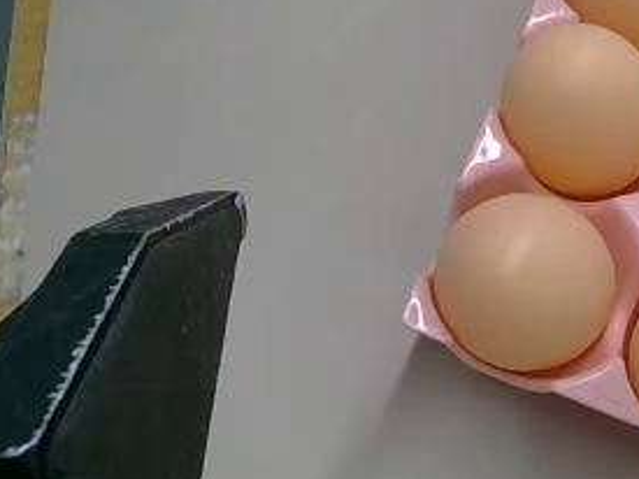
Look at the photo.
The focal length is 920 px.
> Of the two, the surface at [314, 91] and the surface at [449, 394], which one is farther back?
The surface at [314, 91] lies farther out.
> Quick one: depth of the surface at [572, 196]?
Somewhere near 21.5 centimetres.
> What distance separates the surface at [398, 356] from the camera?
The surface at [398, 356] sits about 22.0 centimetres away.
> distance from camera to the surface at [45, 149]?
It's roughly 24.1 centimetres from the lens.
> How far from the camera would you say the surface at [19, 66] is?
The camera is 25.3 centimetres from the surface at [19, 66].
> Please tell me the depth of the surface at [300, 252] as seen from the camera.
The surface at [300, 252] sits about 23.1 centimetres away.
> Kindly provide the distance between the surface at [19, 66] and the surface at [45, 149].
About 2.8 centimetres.
